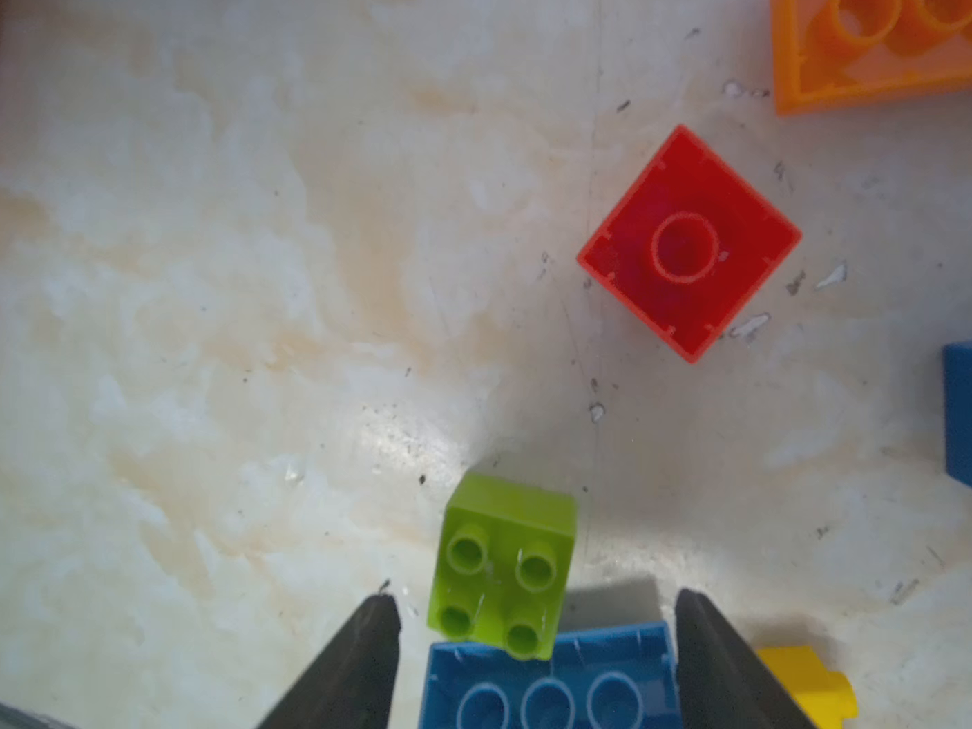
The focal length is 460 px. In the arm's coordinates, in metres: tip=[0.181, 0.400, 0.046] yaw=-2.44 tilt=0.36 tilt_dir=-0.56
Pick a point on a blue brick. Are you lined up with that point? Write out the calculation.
Blue brick: pixel (605, 684)
Where the gripper would land: (547, 571)
Error right in the image ≈ 0.014 m
Error up in the image ≈ -0.027 m
Image right, in the arm's axes = (cos(yaw), sin(yaw)) = (cos(-2.44), sin(-2.44)) = (-0.764, -0.645)
Image up, in the arm's axes = (-sin(yaw), cos(yaw)) = (0.645, -0.764)
Move = error right × image right + error up × image up = 0.014 × (-0.764, -0.645) + (-0.027) × (0.645, -0.764) = (-0.028, 0.012) m
New position = tip + move = (0.181, 0.400) + (-0.028, 0.012) = (0.153, 0.412) m
Distance to move = √((-0.028)² + 0.012²) = 0.030 m
Lined up (within 0.02 m)? 0.030 ≥ 0.02, so no
